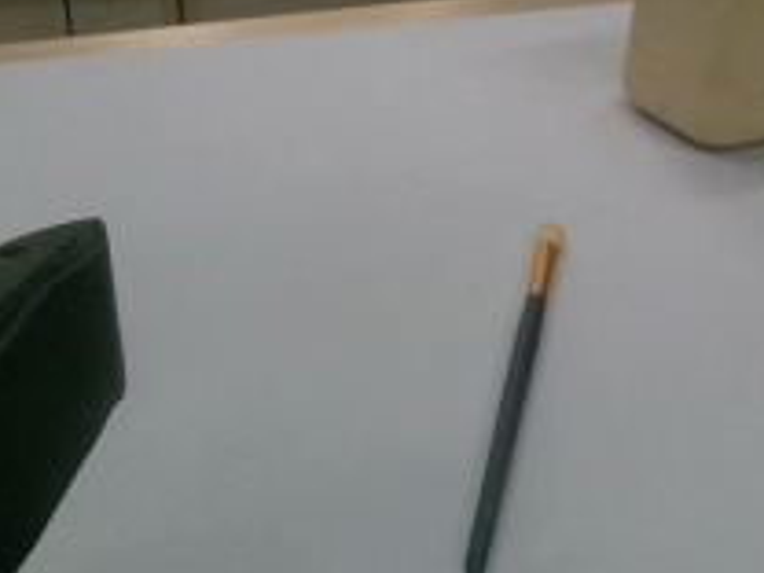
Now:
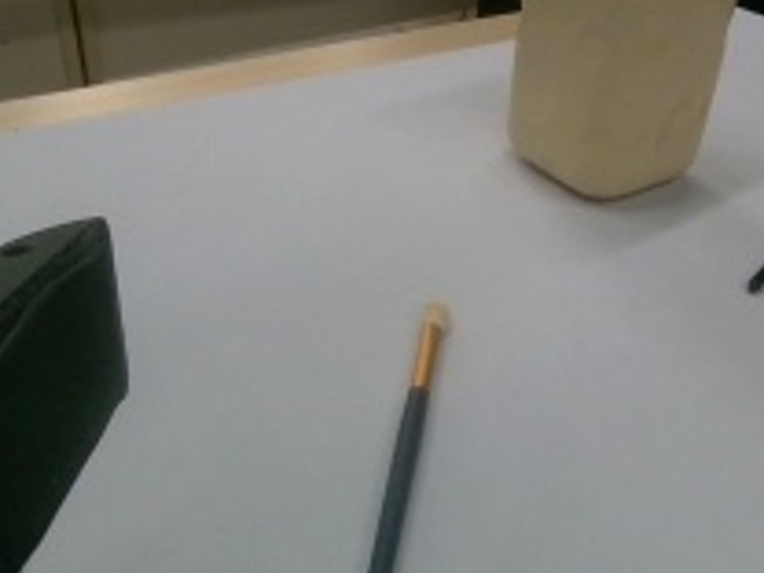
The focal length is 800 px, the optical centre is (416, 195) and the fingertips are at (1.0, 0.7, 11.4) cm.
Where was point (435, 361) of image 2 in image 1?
[551, 275]
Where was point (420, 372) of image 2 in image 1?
[537, 283]
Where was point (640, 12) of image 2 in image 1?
out of view
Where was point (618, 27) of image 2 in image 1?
out of view
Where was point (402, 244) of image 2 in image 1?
[514, 173]
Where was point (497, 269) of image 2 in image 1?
[610, 203]
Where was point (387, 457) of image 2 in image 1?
[504, 355]
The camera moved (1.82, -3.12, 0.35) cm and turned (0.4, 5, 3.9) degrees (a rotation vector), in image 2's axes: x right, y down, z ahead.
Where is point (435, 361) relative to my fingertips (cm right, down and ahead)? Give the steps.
In image 1: (551, 275)
Lens distortion: small
Without the rotation = (551, 275) rotated by (-0.4, -5, -3.9) degrees = (485, 273)
Disparity in y = 273 - 361 = -88 px
Pixels from centre = 273 - 195 = 78 px
Depth = (focal length · move down - pixels from centre · move ahead) / disparity = (800 · (-3.12) - 78 · 0.35) / (-88) = (-2496 - 27.3) / (-88) = -2523.3 / (-88) = 28.7 cm
Right of the camera = (x - centre x) · depth / focal length = (435 - 416) · 28.7 / 800 = 0.7 cm
Down from the camera = (y - centre y) · depth / focal length = (361 - 195) · 28.7 / 800 = 6.0 cm
From the fingertips = (right, down, depth) - fingertips = (0.7, 6.0, 28.7) - (1.0, 0.7, 11.4) = (-0.3, 5.3, 17.3) cm
Between the fingers? no
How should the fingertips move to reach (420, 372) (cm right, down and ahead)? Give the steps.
In image 1: (537, 283)
Lens distortion: small
Without the rotation = (537, 283) rotated by (-0.4, -5, -3.9) degrees = (472, 282)
Disparity in y = 282 - 372 = -90 px
Pixels from centre = 282 - 195 = 87 px
Depth = (focal length · move down - pixels from centre · move ahead) / disparity = (800 · (-3.12) - 87 · 0.35) / (-90) = (-2496 - 30.45) / (-90) = -2526.45 / (-90) = 28.1 cm
Right of the camera = (x - centre x) · depth / focal length = (420 - 416) · 28.1 / 800 = 0.1 cm
Down from the camera = (y - centre y) · depth / focal length = (372 - 195) · 28.1 / 800 = 6.2 cm
From the fingertips = (right, down, depth) - fingertips = (0.1, 6.2, 28.1) - (1.0, 0.7, 11.4) = (-0.9, 5.5, 16.7) cm
Between the fingers? no
